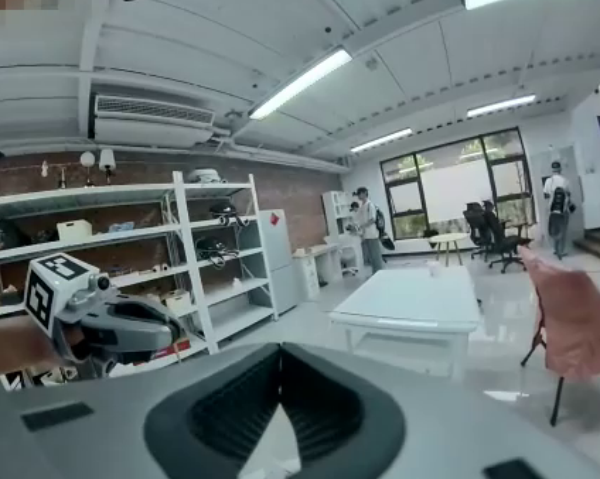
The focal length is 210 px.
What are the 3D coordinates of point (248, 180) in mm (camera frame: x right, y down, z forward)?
(-862, -1008, 3474)

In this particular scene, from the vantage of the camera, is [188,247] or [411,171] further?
[411,171]

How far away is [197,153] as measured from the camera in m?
2.619

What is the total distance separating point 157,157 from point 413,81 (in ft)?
11.612

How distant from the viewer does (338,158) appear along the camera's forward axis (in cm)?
565.1

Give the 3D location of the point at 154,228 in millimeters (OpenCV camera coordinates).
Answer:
(-1328, -107, 1715)

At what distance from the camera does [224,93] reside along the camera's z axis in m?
2.088

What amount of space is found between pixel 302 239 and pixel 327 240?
690 millimetres

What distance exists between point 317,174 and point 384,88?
9.188 feet

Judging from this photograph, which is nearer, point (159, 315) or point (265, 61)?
point (159, 315)

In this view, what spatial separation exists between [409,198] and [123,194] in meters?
5.635

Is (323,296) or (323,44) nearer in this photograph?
(323,44)

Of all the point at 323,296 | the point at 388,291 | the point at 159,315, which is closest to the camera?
the point at 159,315

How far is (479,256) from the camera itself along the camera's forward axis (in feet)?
11.917

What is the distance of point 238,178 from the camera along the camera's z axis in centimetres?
331.9

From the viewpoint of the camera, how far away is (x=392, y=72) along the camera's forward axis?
2.159 meters

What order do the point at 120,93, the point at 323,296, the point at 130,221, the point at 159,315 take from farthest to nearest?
the point at 323,296
the point at 130,221
the point at 120,93
the point at 159,315

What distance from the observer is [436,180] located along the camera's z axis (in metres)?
4.652

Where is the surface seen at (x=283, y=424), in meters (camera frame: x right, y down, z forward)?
(-0.083, 1.214, 1.141)

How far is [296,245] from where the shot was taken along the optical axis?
4.257m

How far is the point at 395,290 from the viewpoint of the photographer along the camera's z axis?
1.075 m

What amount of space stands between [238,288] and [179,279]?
2.474 ft

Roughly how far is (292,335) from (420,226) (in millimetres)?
4345
